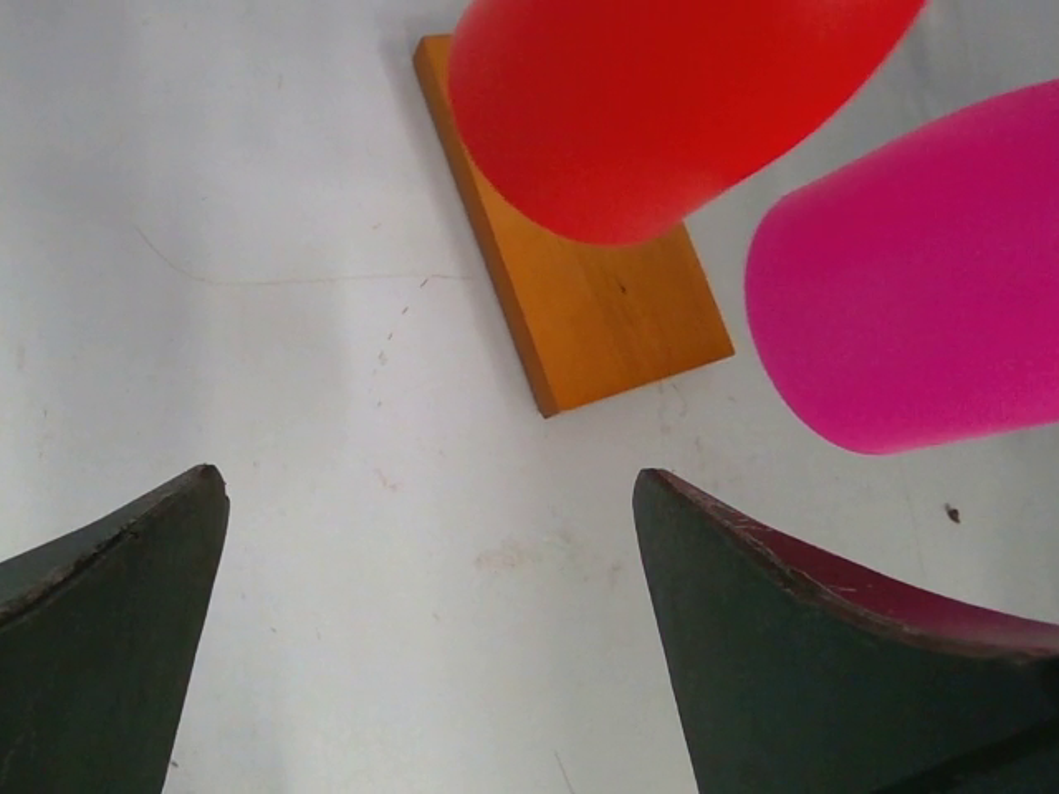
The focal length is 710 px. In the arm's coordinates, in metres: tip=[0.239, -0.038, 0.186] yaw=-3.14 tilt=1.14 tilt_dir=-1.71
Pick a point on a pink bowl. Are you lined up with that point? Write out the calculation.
Pink bowl: pixel (939, 263)
Going straight down, the gripper lands at: (307, 531)
Offset right in the picture ≈ 0.107 m
Offset up in the picture ≈ 0.047 m
Picture right, in the arm's axes = (cos(yaw), sin(yaw)) = (cos(-3.14), sin(-3.14)) = (-1.000, -0.002)
Picture up, in the arm's axes = (-sin(yaw), cos(yaw)) = (0.002, -1.000)
Move = offset right * picture right + offset up * picture up = 0.107 * (-1.000, -0.002) + 0.047 * (0.002, -1.000) = (-0.107, -0.047) m
Target = tip + move = (0.239, -0.038) + (-0.107, -0.047) = (0.132, -0.085) m
Length of the move = sqrt((-0.107)^2 + (-0.047)^2) = 0.117 m
Lined up (within 0.02 m)? 0.117 >= 0.02, so no
